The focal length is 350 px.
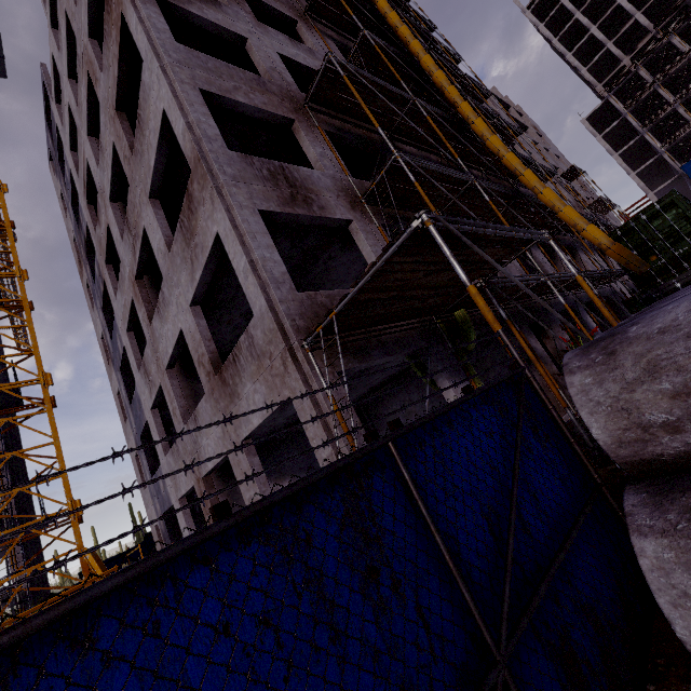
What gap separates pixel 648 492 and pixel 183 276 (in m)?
10.1

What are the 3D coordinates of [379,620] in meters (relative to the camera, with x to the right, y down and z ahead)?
(0.15, 1.17, 1.47)

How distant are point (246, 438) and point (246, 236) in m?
4.73

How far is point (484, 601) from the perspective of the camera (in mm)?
1798

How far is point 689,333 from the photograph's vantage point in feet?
7.88

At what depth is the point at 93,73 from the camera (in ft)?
42.6

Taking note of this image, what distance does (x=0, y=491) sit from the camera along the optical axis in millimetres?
1032

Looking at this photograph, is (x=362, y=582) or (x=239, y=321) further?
(x=239, y=321)

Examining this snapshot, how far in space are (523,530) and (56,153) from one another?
32.7 m

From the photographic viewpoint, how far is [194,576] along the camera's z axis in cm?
122

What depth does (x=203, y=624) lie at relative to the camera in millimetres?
1163

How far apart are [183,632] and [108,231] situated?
18.8m

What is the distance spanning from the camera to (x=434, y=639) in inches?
61.4

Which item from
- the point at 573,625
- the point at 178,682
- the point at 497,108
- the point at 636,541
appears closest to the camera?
the point at 178,682

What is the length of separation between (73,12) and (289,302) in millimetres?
17162

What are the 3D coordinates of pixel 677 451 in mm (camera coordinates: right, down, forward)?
(2410, 772, 2508)

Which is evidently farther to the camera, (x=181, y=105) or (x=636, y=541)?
(x=181, y=105)

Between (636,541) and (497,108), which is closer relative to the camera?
(636,541)

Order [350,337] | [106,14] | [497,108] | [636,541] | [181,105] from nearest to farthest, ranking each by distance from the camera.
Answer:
1. [636,541]
2. [350,337]
3. [181,105]
4. [106,14]
5. [497,108]

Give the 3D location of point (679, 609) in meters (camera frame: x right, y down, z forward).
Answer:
(2.00, 1.58, 2.07)

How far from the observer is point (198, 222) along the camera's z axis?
818 centimetres

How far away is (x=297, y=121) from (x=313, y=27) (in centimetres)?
888

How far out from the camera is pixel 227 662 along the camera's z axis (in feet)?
3.77
